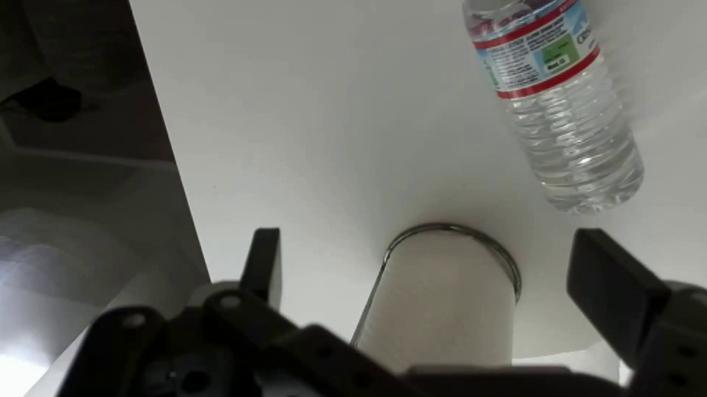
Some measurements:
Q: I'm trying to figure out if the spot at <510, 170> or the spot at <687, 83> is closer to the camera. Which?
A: the spot at <687, 83>
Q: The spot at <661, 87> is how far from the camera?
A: 36.3 cm
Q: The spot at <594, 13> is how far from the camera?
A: 34.8 cm
